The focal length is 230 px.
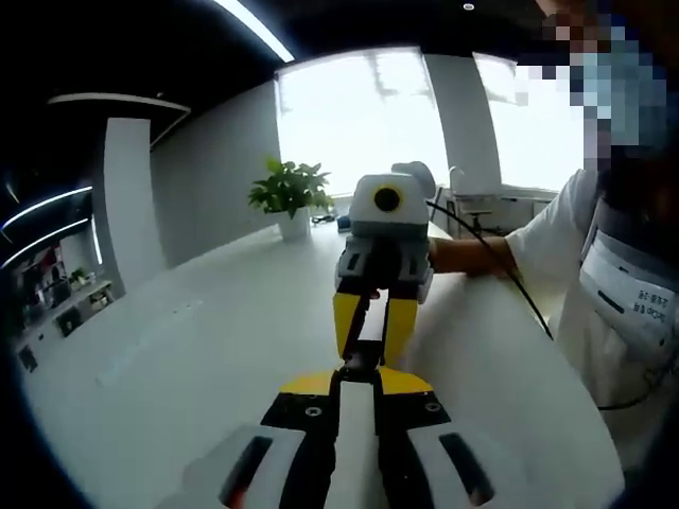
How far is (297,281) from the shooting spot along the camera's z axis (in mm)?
468

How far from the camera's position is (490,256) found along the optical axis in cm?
33.2

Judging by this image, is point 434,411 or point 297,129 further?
point 297,129

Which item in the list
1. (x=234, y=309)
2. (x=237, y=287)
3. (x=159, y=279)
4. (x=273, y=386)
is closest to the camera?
(x=273, y=386)

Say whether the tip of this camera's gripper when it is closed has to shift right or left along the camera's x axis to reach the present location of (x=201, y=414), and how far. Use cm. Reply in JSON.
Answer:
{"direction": "left", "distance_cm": 14.5}

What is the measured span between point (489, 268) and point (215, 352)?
0.459 meters

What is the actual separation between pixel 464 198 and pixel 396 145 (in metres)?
0.879

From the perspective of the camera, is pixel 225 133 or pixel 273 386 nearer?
pixel 273 386

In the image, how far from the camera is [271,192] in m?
0.890

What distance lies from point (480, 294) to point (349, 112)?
7.916 feet

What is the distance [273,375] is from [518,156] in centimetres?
276.7

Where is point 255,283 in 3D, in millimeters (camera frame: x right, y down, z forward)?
(-222, 39, 492)

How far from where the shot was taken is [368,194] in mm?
191

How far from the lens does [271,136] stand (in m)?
2.153

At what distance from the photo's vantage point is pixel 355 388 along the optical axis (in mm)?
185

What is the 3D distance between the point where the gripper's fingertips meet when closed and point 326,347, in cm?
13.5

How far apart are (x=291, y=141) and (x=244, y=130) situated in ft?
2.185

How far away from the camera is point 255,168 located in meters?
2.295

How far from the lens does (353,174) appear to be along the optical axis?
7.343 feet

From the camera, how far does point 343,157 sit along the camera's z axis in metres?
2.194

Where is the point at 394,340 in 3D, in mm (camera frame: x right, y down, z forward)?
(27, 46, 134)

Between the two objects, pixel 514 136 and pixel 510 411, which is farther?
pixel 514 136

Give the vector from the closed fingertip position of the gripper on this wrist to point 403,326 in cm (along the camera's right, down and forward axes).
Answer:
(3.7, -1.2, 1.4)

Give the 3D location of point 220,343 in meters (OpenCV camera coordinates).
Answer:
(-0.188, 0.110, 0.272)

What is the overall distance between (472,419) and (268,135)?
2.802 meters

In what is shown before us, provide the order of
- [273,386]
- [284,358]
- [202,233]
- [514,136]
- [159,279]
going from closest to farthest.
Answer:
[273,386] → [284,358] → [159,279] → [514,136] → [202,233]

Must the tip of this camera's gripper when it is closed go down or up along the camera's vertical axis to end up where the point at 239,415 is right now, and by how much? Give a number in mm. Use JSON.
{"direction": "down", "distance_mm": 87}
